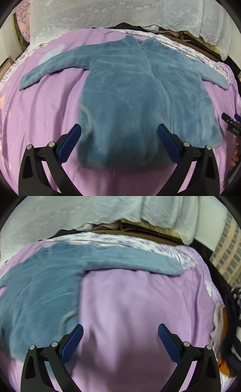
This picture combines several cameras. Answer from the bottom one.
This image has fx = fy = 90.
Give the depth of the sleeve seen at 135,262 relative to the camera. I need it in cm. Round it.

Its depth is about 23 cm.

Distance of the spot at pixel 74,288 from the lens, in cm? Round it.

Around 15 cm.

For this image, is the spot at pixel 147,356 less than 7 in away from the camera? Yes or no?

Yes.

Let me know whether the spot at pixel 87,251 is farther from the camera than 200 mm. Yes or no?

Yes.

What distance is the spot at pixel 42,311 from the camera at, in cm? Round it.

Its depth is about 11 cm.

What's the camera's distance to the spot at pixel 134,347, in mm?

Roughly 113 mm.

